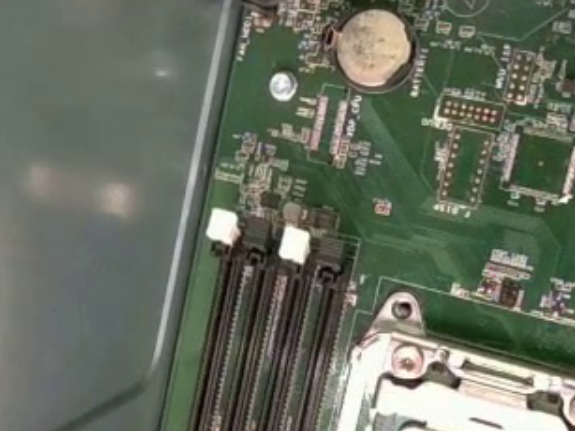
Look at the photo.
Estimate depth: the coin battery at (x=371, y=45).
~194 millimeters
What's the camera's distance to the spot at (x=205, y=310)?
~218 millimeters
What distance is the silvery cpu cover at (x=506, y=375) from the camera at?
~189 millimeters
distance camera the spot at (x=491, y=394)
~189 millimeters
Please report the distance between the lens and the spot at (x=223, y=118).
~213 millimeters
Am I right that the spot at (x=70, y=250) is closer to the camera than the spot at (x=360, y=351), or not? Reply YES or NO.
YES
